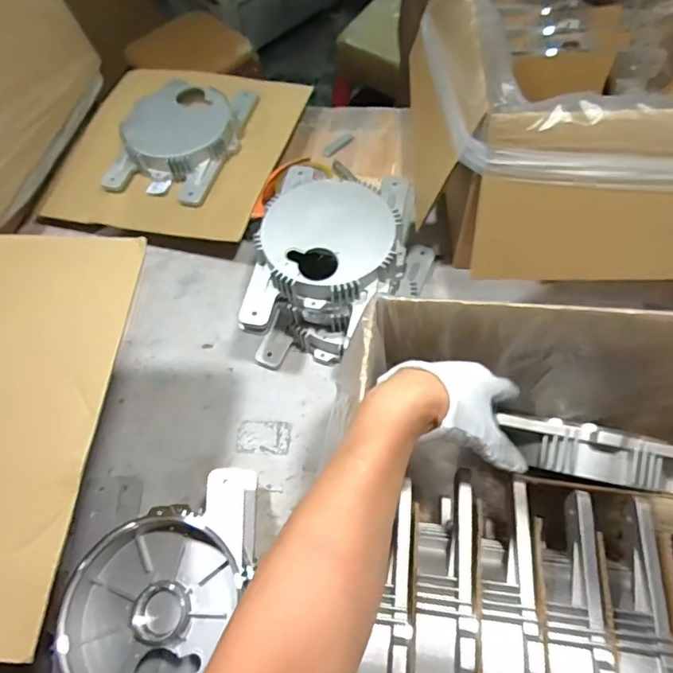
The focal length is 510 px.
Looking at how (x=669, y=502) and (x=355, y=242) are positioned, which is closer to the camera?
(x=669, y=502)

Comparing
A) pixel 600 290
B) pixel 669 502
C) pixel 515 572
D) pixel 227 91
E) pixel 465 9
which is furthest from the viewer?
pixel 227 91

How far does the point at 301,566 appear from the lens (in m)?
0.282

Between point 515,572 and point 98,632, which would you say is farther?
point 98,632

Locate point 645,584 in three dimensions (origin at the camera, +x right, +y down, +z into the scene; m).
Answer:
(0.244, 0.196, 0.404)

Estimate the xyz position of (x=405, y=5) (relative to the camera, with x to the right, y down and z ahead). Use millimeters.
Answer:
(129, -618, 954)

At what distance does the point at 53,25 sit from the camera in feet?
2.806

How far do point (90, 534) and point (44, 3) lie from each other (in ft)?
2.761

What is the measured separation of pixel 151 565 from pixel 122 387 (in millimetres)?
259

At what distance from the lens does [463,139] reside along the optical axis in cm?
59.4

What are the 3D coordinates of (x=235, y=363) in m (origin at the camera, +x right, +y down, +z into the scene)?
(-0.146, 0.040, 0.738)

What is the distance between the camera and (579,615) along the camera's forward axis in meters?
0.390

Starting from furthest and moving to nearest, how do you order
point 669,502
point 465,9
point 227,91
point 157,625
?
point 227,91 → point 465,9 → point 157,625 → point 669,502

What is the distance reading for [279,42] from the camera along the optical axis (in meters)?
1.981

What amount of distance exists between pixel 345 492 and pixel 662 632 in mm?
277

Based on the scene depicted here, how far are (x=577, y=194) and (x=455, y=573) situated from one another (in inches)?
18.48

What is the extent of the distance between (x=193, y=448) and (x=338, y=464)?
40.3 centimetres

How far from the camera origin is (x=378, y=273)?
0.638m

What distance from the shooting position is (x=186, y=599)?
544mm

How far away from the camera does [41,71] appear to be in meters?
0.849

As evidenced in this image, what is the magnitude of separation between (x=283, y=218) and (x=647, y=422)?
511 millimetres

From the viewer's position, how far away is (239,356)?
742 millimetres

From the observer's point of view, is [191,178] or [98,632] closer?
[98,632]
